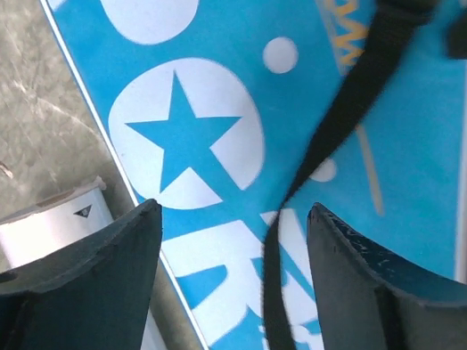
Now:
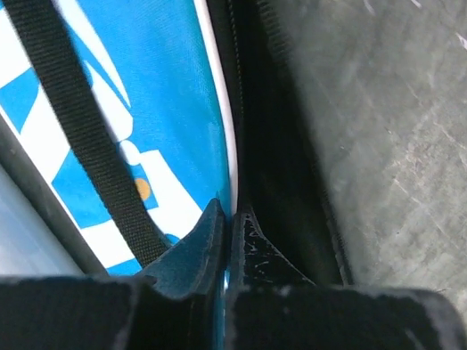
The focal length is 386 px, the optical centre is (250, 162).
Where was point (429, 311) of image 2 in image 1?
on the gripper
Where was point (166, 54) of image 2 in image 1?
hidden
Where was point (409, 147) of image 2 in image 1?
hidden
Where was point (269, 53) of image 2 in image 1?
hidden
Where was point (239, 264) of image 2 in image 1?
on the gripper
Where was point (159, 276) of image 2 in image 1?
on the gripper
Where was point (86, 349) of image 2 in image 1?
on the gripper
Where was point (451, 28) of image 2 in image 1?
out of view
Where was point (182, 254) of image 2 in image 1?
on the gripper
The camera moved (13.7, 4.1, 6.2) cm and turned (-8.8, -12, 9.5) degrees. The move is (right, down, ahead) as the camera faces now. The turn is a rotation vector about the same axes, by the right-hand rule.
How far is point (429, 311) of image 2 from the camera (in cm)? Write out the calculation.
In image 1: it moves with the camera, so can't triangulate
Depth by eye ≈ 3.3 cm
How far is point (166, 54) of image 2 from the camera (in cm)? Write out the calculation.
In image 1: hidden, so can't triangulate
Depth by eye ≈ 16.9 cm
